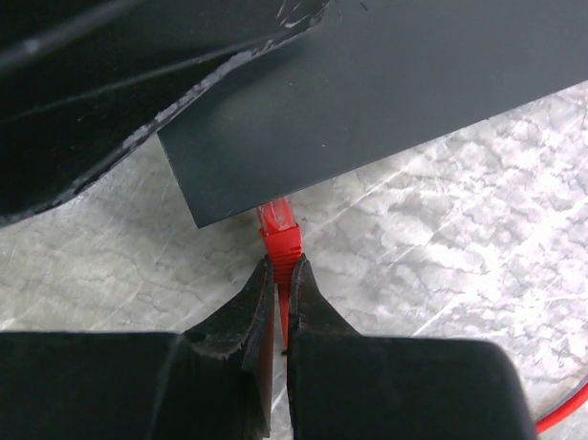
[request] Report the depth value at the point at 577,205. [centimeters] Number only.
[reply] 19.1
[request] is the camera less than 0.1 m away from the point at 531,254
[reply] no
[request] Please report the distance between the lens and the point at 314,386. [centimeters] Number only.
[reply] 3.1
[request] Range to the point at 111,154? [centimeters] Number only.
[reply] 6.0
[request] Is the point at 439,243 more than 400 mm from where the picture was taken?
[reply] no
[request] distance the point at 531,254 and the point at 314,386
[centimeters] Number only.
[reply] 20.0
